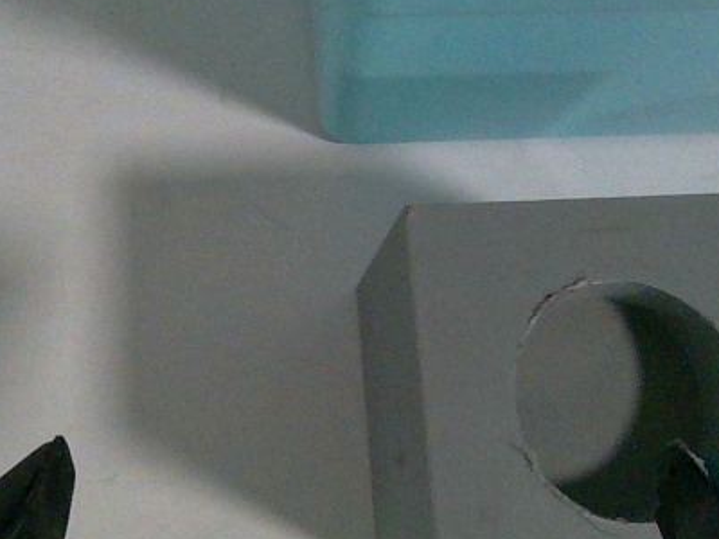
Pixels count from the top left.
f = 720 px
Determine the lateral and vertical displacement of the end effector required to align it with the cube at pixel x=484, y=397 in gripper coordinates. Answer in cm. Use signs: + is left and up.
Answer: [-3.3, -2.3]
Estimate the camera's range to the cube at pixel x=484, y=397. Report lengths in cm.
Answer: 14.9
